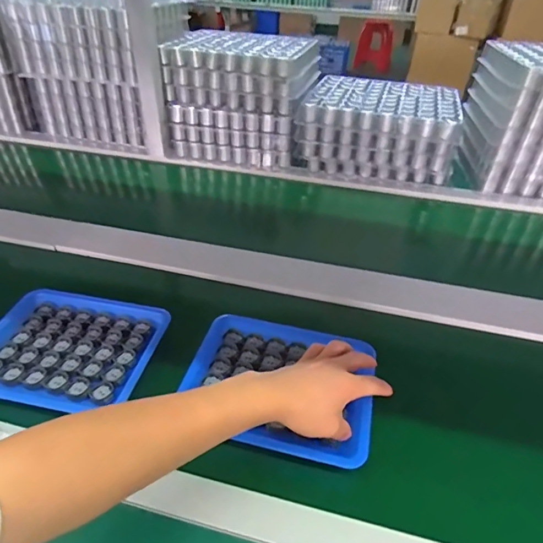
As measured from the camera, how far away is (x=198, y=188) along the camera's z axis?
40.57 inches

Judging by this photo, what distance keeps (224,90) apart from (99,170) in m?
0.398

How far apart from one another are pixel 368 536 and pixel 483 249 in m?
0.780

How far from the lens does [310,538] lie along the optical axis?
1.259 ft

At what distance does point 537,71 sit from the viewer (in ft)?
2.421

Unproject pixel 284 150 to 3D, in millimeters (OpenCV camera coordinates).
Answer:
(30, -273, 946)

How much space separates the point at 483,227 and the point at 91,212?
99.8 cm

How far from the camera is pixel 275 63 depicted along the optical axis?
0.853 metres

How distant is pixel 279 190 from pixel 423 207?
334 mm

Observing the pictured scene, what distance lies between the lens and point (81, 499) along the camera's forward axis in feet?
0.938

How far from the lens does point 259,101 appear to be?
0.901 meters

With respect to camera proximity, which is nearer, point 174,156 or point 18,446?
point 18,446

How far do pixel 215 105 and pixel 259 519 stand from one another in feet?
2.665

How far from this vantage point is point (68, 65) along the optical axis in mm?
945

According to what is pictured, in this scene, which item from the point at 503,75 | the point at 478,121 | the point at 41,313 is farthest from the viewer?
the point at 478,121

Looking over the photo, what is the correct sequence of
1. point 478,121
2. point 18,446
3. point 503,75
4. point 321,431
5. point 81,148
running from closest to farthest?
point 18,446 < point 321,431 < point 503,75 < point 478,121 < point 81,148

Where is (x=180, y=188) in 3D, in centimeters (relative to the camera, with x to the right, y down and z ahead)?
(-22.4, -20.5, 103.6)

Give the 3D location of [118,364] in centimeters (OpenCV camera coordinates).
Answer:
(-19.2, 11.6, 52.7)

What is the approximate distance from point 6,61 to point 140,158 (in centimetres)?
36.4

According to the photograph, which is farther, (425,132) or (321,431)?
(425,132)

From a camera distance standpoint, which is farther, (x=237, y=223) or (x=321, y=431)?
(x=237, y=223)

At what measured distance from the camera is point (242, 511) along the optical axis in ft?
1.317

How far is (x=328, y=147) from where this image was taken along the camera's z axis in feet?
2.979
